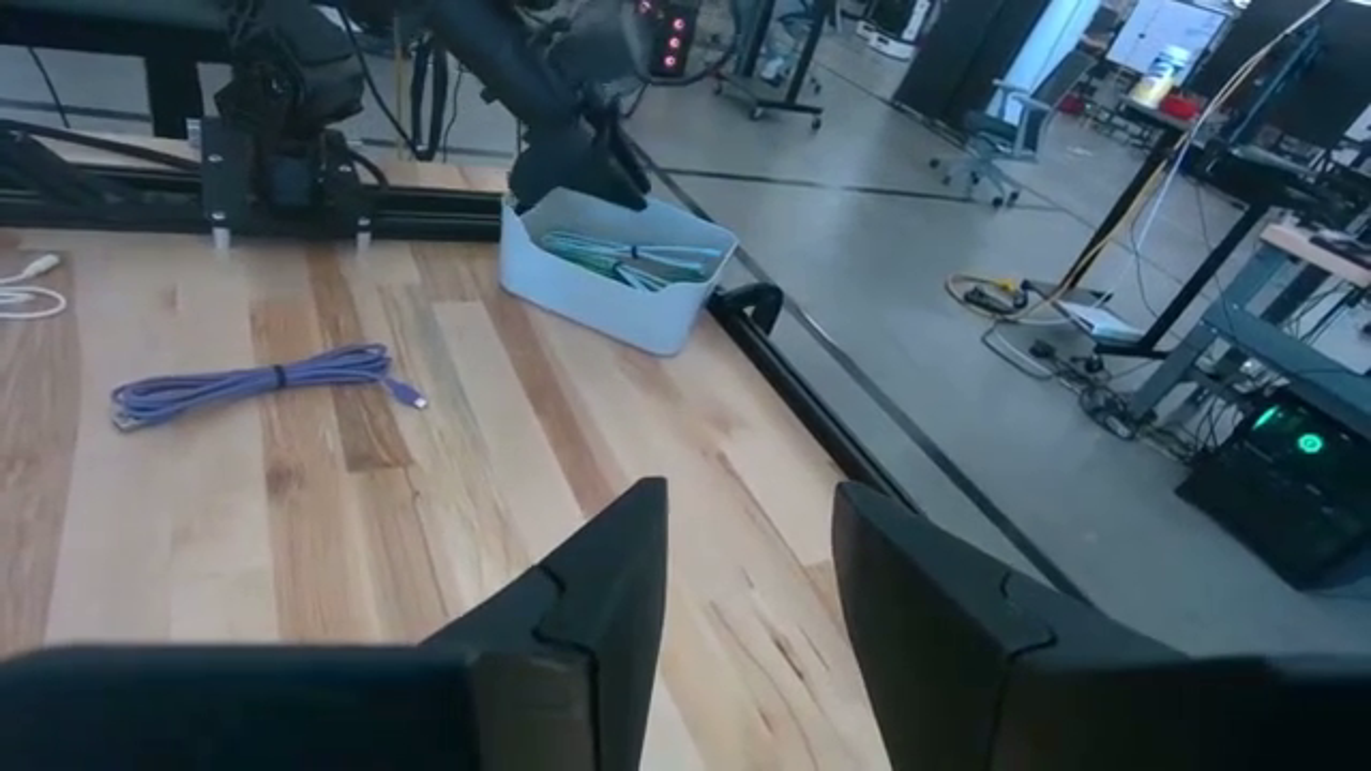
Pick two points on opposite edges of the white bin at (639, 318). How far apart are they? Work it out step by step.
Real size: about 18.8 cm
Edge pixels: (504, 212), (707, 298)
Size in the image = sqrt((707 - 504)^2 + (298 - 212)^2) = 220 px
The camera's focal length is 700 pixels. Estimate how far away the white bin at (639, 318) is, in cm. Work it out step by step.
Depth = focal length * real size / size in the image = 700 * 18.8 / 220 = 59.8 cm
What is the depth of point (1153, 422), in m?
2.928
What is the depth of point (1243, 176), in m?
2.693
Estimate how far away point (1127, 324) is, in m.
3.439
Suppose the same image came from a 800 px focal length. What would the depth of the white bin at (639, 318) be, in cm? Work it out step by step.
Depth = focal length * real size / size in the image = 800 * 18.8 / 220 = 68.4 cm
